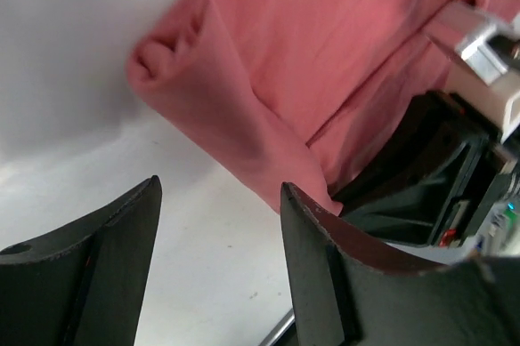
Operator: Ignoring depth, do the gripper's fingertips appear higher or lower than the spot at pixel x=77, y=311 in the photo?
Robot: higher
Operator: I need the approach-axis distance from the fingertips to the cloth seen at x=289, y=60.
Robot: 0.09 m
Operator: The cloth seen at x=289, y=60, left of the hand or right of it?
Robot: right
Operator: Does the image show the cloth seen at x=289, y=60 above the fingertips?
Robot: yes
